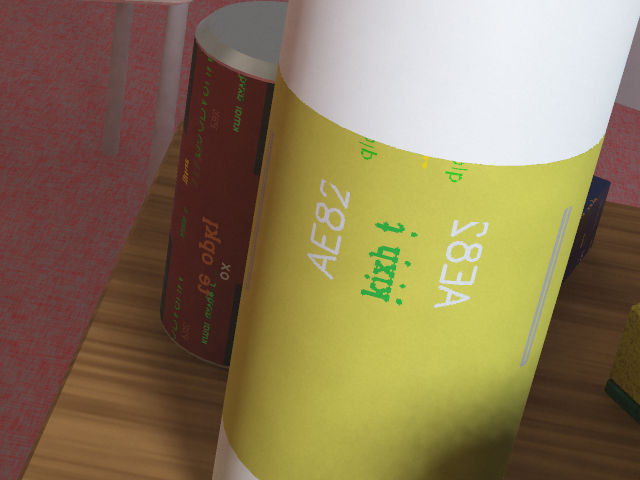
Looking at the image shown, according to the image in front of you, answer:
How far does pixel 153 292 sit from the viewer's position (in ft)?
1.788

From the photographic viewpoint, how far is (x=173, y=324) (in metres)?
0.509

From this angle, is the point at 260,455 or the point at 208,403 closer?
the point at 260,455

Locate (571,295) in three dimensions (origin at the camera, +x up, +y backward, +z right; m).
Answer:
(-0.024, -0.596, 0.107)

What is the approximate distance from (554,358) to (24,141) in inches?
76.27

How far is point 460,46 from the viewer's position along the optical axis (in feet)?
1.040

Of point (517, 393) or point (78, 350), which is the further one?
point (78, 350)

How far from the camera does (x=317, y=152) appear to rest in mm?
345

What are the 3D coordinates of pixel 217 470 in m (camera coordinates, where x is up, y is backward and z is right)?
(-0.070, -0.423, -0.031)

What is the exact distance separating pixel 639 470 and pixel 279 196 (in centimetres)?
20.6

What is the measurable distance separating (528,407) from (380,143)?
214 millimetres

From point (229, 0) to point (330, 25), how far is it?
9.288ft

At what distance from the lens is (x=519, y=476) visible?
483 millimetres

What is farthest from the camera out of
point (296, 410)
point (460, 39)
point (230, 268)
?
point (230, 268)

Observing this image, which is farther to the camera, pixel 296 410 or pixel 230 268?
pixel 230 268

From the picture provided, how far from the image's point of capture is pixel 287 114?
0.354 m

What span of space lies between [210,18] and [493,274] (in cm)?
16.9

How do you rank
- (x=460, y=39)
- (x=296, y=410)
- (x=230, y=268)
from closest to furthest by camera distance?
(x=460, y=39) < (x=296, y=410) < (x=230, y=268)

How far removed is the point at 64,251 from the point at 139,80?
65.6 cm

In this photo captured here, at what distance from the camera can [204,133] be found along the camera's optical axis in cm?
46.8

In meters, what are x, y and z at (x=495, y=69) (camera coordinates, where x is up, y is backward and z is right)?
(0.039, -0.320, 0.040)

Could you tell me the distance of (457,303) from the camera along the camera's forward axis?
0.352 metres

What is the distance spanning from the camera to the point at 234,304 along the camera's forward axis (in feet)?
1.605
